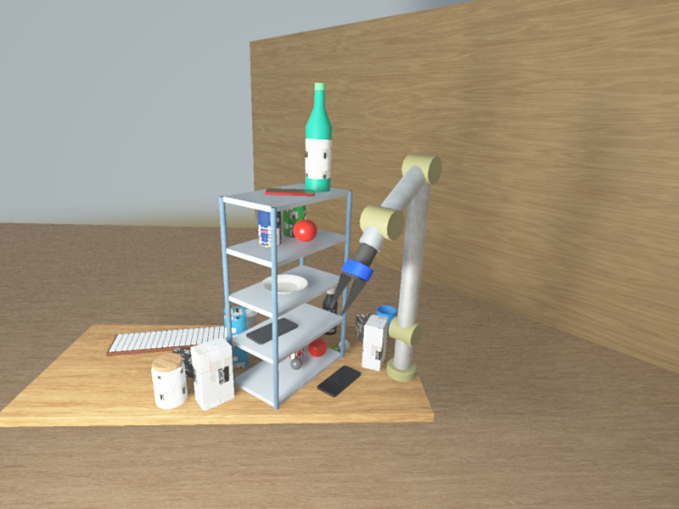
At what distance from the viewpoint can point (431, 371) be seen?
264.9cm

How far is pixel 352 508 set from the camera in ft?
5.59

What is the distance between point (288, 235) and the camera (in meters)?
1.24

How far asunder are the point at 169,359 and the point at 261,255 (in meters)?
0.41

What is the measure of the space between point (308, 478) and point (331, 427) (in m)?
0.34

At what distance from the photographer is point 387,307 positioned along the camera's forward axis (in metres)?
1.62

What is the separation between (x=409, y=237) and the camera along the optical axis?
46.03 inches

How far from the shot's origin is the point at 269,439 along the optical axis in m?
2.05

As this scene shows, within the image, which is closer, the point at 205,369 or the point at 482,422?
the point at 205,369

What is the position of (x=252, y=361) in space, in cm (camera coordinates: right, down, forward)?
(-30.0, 37.0, 138.0)

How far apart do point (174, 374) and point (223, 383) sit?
13.8 centimetres

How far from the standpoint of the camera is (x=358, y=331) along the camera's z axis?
1.55 m

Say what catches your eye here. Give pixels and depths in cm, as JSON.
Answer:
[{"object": "phone", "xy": [289, 192], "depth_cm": 112.9}, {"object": "keyboard", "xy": [163, 340], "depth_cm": 145.4}]

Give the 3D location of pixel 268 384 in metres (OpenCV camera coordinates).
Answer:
(-0.221, 0.406, 1.248)

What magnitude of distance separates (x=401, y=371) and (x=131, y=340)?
96.4 cm

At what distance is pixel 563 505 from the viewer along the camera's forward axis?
175.7 cm

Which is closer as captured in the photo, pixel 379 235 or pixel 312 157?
pixel 379 235

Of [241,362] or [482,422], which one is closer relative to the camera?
[241,362]
